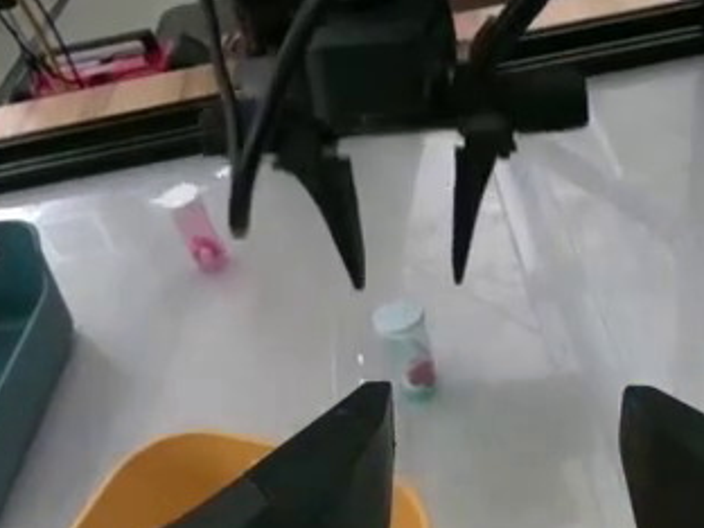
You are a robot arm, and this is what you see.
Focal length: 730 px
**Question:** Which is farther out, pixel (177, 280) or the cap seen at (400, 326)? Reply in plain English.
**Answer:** Pixel (177, 280) is the farther one.

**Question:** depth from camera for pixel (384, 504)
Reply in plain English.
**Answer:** Roughly 9.6 cm from the viewpoint.

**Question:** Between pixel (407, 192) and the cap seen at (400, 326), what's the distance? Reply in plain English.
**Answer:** approx 20.3 cm

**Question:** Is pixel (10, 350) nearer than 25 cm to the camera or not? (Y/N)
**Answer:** N.

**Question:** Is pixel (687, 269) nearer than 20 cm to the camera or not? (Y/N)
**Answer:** N.

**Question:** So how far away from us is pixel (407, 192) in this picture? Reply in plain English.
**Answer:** The depth is 55.4 cm.

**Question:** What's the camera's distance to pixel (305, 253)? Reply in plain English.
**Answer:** Approximately 52.9 cm.

